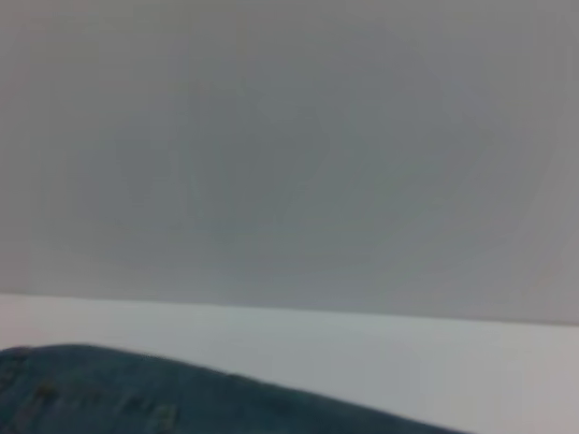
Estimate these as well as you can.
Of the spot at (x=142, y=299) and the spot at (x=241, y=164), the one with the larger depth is the spot at (x=142, y=299).
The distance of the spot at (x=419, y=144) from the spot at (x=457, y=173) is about 3.1 centimeters.
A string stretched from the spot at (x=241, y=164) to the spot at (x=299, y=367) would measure 15.0 centimeters.
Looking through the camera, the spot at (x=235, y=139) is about 44.9 centimeters away.
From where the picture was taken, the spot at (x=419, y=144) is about 41.2 centimeters away.
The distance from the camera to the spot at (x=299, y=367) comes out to 46.5 centimeters.
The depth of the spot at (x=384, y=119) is 41.0 centimeters.
